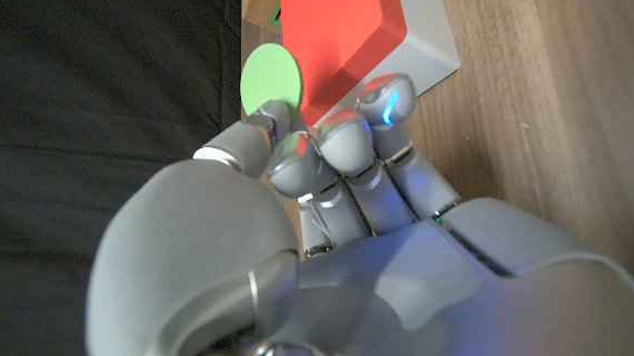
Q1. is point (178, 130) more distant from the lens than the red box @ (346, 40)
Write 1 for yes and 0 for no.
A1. 1

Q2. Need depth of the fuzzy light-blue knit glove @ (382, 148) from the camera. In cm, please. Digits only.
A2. Not found

